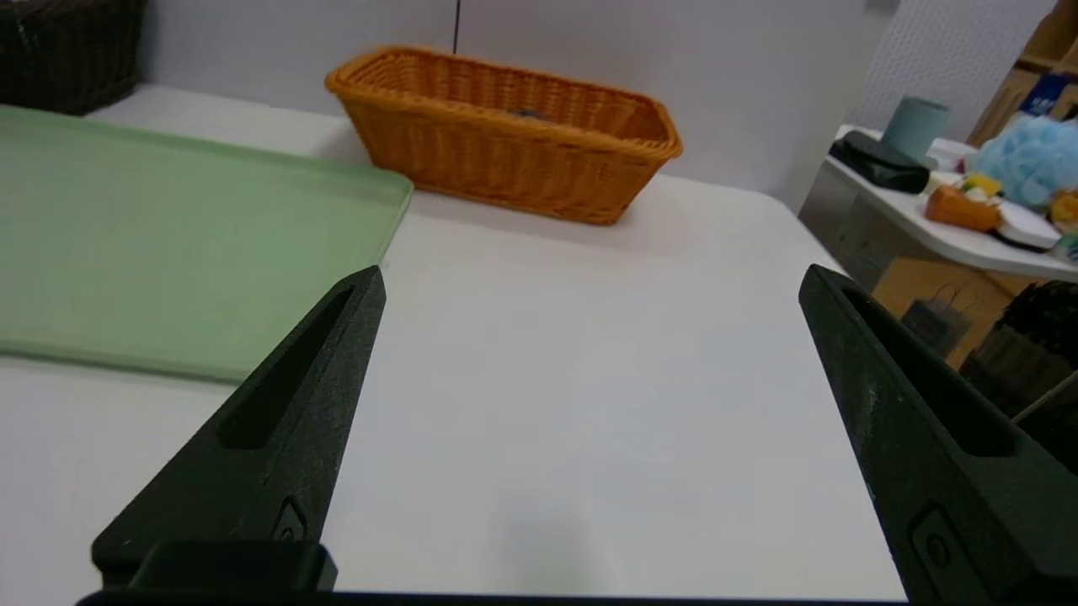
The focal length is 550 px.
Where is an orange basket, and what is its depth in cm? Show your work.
Location: (505, 159)
Endpoints: (335, 98), (660, 169)
Span in pixels = sqrt((660 - 335)^2 + (169 - 98)^2) = 333 px
Real span: about 25.8 cm
Distance = focal length * real span / span in pixels = 550 * 25.8 / 333 = 42.6 cm
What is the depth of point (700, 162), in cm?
62.4
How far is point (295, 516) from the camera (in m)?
0.08
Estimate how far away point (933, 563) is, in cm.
7.5
